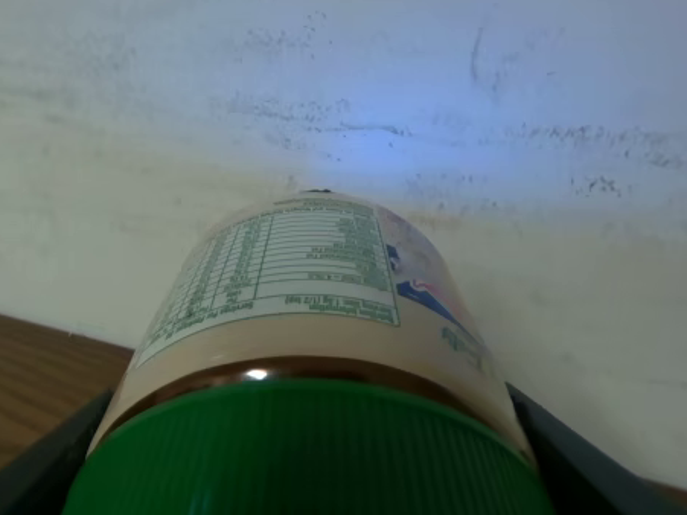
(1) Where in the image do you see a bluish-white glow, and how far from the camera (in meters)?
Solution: <319, 124>, 0.17 m
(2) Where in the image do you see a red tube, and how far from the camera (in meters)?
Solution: not in this picture
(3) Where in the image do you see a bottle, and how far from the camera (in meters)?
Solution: <303, 323>, 0.07 m
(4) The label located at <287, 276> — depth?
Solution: 0.08 m
